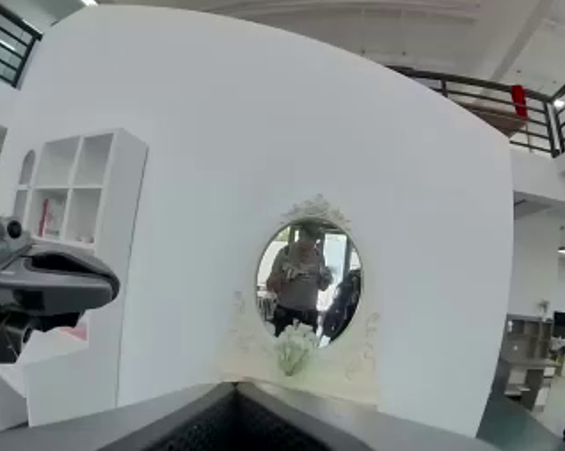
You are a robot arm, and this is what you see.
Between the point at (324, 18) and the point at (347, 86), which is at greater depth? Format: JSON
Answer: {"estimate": "point at (324, 18)"}
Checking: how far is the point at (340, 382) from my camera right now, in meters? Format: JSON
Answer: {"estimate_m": 1.06}
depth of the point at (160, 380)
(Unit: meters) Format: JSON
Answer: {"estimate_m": 1.20}
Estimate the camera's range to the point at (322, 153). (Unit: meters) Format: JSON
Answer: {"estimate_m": 1.22}
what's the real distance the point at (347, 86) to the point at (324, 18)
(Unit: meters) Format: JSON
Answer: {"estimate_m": 3.78}
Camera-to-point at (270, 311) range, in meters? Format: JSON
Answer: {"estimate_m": 1.16}
